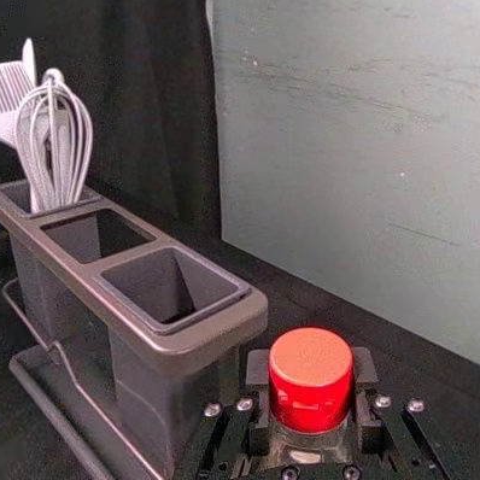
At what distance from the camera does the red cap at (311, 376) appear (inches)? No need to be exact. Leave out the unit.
5
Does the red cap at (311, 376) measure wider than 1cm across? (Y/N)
Y
